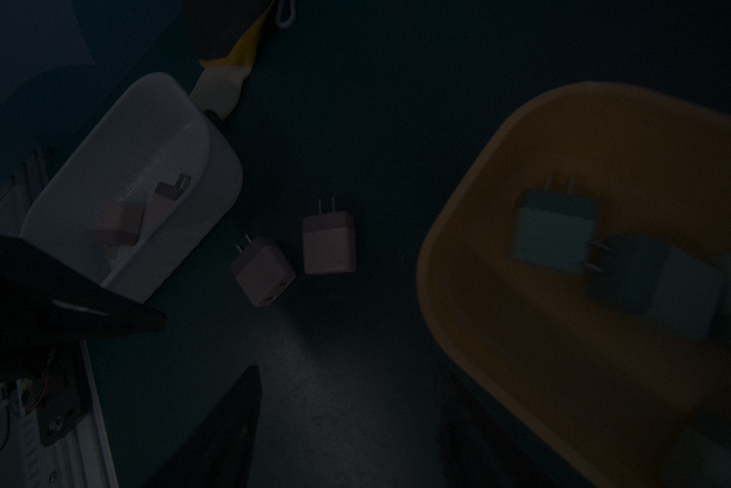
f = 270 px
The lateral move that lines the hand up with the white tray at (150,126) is 8.7 inches left.
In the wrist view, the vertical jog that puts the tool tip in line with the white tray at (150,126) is 1.9 inches up.
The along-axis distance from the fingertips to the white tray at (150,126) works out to 10.3 inches.
